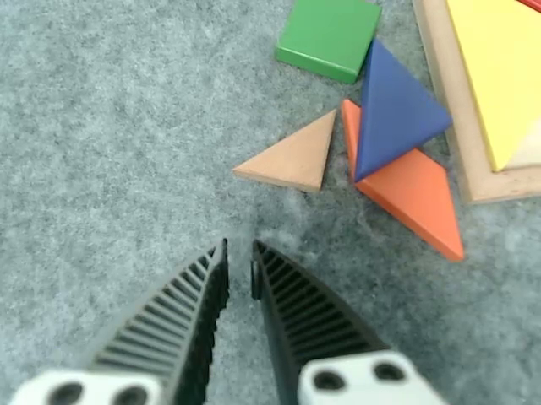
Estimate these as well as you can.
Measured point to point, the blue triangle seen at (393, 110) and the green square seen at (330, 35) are 4.2 cm apart.
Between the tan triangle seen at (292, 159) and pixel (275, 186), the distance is 1.5 cm.
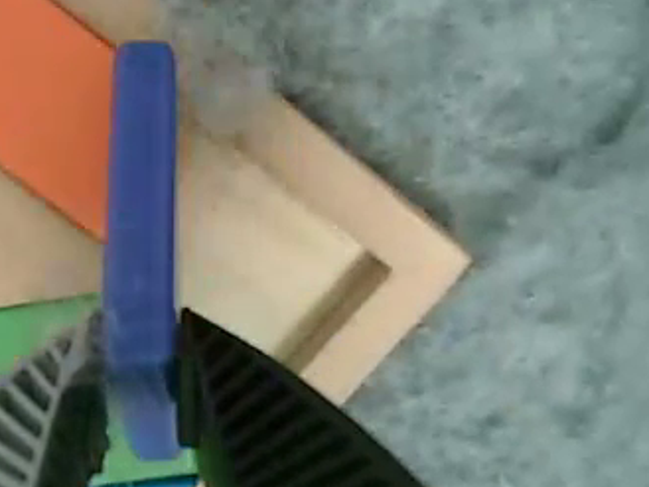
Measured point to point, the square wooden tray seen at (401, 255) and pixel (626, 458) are 6.4 cm apart.
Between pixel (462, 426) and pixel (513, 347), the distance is 1.8 cm.
